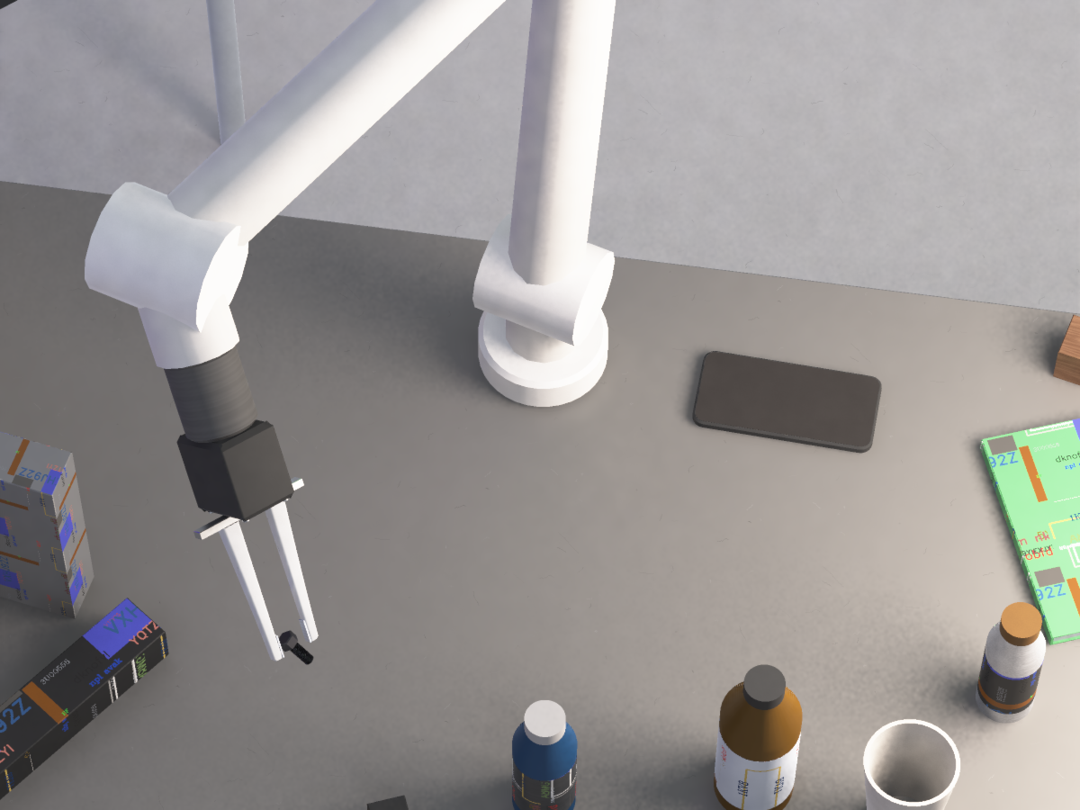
> Is it the case that the spot at pixel (139, 275) is closer to the camera than the phone at (787, 401)? Yes or no?
yes
> Is it the case that the bottle at (544, 760) is closer to the camera than the spot at pixel (685, 74)? Yes or no?
yes
> Work out how far the spot at pixel (287, 780) is from the camera's viewpoint.
~3.10 metres
> I'd like to know which is nearer the camera: the spot at pixel (437, 263) or the spot at pixel (288, 152).
the spot at pixel (288, 152)
> For this image, is the spot at pixel (95, 769) less than 8 metres away from the camera? Yes or no?
yes
> The phone at (787, 401) and the bottle at (544, 760): distance?
~0.42 metres
